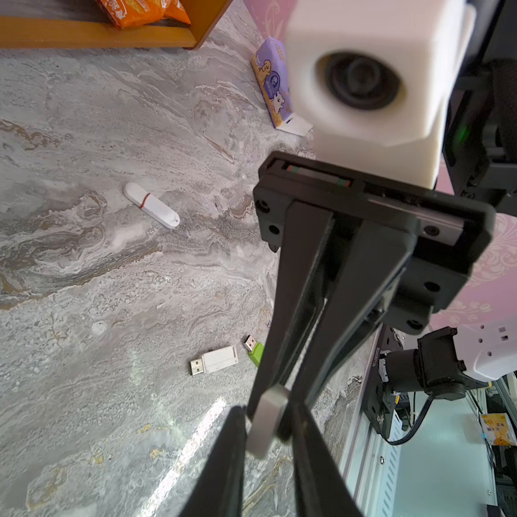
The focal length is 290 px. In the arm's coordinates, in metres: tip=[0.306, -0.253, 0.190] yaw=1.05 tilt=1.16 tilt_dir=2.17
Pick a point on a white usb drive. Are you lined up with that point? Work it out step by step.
White usb drive: pixel (265, 422)
Going straight down, the gripper lands at: (270, 418)
Error right in the image ≈ -0.003 m
Error up in the image ≈ -0.001 m
Image right, in the arm's axes = (cos(yaw), sin(yaw)) = (cos(1.05), sin(1.05)) = (0.498, 0.867)
Image up, in the arm's axes = (-sin(yaw), cos(yaw)) = (-0.867, 0.498)
Move = error right × image right + error up × image up = -0.003 × (0.498, 0.867) + (-0.001) × (-0.867, 0.498) = (-0.001, -0.003) m
New position = tip + move = (0.306, -0.253) + (-0.001, -0.003) = (0.305, -0.256) m
Length of the move = √((-0.001)² + (-0.003)²) = 0.003 m
Lined up (within 0.02 m)? 0.003 < 0.02, so yes
